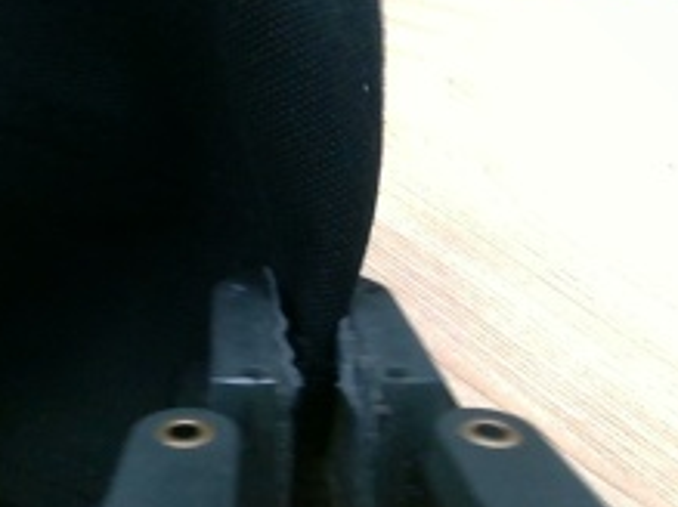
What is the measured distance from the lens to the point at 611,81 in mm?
368

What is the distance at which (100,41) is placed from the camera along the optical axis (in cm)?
7.9

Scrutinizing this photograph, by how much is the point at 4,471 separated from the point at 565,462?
94 mm

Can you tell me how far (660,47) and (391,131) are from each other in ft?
0.534

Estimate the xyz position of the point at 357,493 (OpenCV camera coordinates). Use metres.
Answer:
(0.002, 0.029, 0.080)

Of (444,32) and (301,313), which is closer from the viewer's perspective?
(301,313)

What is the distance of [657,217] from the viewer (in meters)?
0.278

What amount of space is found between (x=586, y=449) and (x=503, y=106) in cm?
20.5

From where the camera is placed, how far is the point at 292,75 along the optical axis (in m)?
0.080

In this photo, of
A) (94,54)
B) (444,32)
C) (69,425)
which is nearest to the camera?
(94,54)

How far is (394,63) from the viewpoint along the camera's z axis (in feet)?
1.330

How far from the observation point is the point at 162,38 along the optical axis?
0.081m

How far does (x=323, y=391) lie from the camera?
93 mm

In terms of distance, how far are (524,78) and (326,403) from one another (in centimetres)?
32.1

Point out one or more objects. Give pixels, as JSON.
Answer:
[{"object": "cloth", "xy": [47, 193]}]

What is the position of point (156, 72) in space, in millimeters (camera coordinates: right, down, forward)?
(-23, -23, 84)

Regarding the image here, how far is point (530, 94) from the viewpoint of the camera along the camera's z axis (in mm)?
363

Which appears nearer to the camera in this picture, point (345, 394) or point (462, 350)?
point (345, 394)
